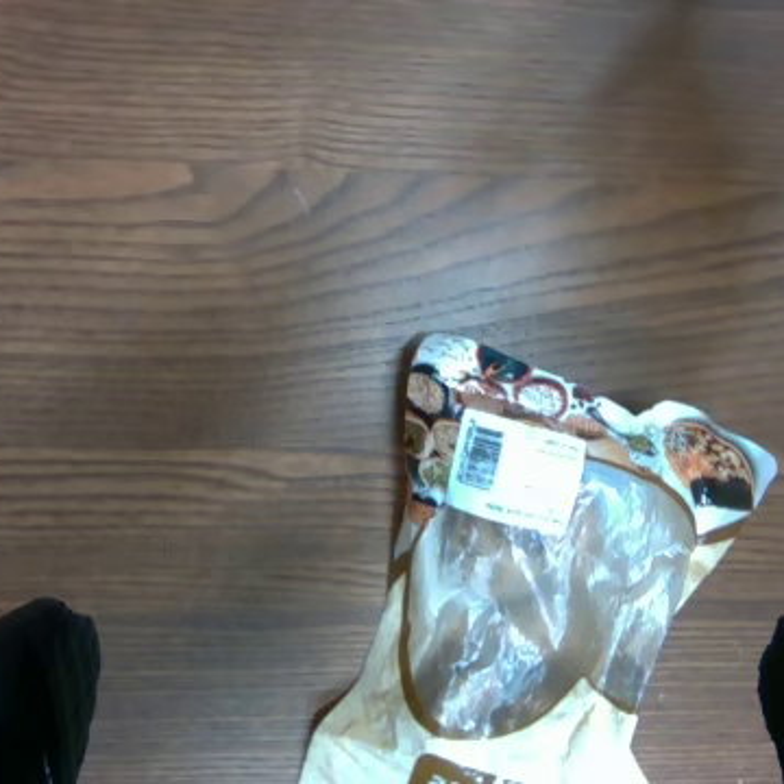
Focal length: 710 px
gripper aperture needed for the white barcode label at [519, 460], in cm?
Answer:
4.8 cm.
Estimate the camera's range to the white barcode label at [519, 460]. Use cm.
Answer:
27.1 cm.
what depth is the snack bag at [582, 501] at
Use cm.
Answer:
27.2 cm.
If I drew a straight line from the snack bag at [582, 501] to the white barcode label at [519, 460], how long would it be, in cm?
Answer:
2.9 cm.
